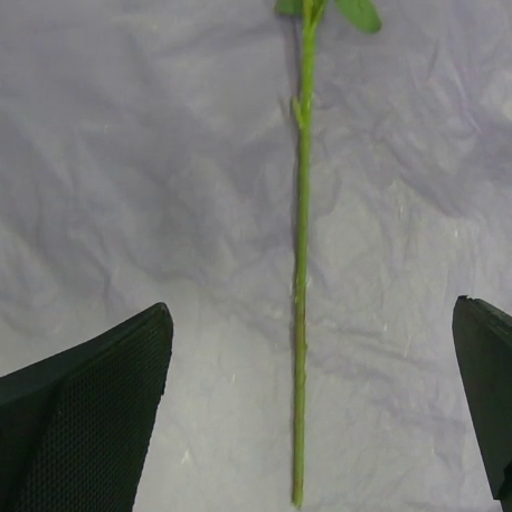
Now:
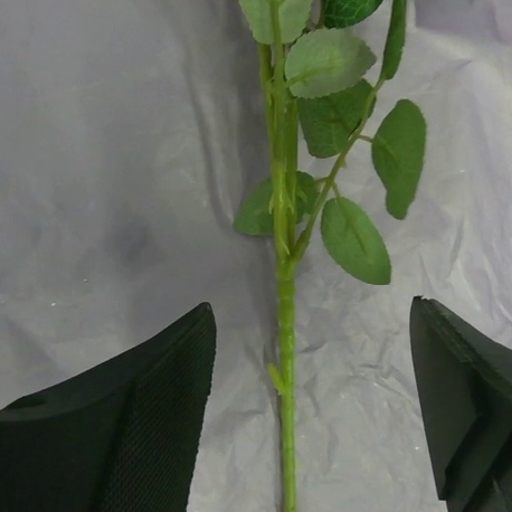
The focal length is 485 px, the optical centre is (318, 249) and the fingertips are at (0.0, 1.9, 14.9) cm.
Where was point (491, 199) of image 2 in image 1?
[461, 30]
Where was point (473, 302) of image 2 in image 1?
[447, 106]
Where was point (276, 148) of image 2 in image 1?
out of view
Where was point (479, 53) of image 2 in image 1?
out of view
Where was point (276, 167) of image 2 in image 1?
out of view
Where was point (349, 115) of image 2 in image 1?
out of view
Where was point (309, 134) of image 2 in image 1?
out of view
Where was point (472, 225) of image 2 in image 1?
[446, 45]
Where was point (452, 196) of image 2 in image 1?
[430, 21]
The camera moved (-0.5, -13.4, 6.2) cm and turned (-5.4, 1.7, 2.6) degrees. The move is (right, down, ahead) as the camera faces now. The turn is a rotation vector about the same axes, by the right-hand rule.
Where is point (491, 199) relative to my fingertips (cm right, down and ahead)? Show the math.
Same point in image 1: (461, 30)
Lens distortion: small
With the camera's turn undone = (461, 30) rotated by (5.4, -1.7, -2.6) degrees = (441, -32)
Shift in y = -32 - 199 = -231 px
Pixels from centre = -32 - 249 = -281 px
Depth = (focal length · move down - pixels from centre · move ahead) / shift = (485 · (-13.4) - (-281) · 6.2) / (-231) = (-6499 - (-1742.2)) / (-231) = -4756.8 / (-231) = 20.6 cm
Right of the camera = (x - centre x) · depth / focal length = (491 - 318) · 20.6 / 485 = 7.3 cm
Down from the camera = (y - centre y) · depth / focal length = (199 - 249) · 20.6 / 485 = -2.1 cm
From the fingertips = (right, down, depth) - fingertips = (7.3, -2.1, 20.6) - (0.0, 1.9, 14.9) = (7.3, -4.0, 5.7) cm
Is that point where the fingertips would close? no
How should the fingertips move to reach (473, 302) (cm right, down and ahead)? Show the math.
Same point in image 1: (447, 106)
Lens distortion: small
With the camera's turn undone = (447, 106) rotated by (5.4, -1.7, -2.6) degrees = (428, 50)
Shift in y = 50 - 302 = -252 px
Pixels from centre = 50 - 249 = -199 px
Depth = (focal length · move down - pixels from centre · move ahead) / shift = (485 · (-13.4) - (-199) · 6.2) / (-252) = (-6499 - (-1233.8)) / (-252) = -5265.2 / (-252) = 20.9 cm
Right of the camera = (x - centre x) · depth / focal length = (473 - 318) · 20.9 / 485 = 6.7 cm
Down from the camera = (y - centre y) · depth / focal length = (302 - 249) · 20.9 / 485 = 2.3 cm
From the fingertips = (right, down, depth) - fingertips = (6.7, 2.3, 20.9) - (0.0, 1.9, 14.9) = (6.7, 0.4, 6.0) cm
Is that point where the fingertips would close? no
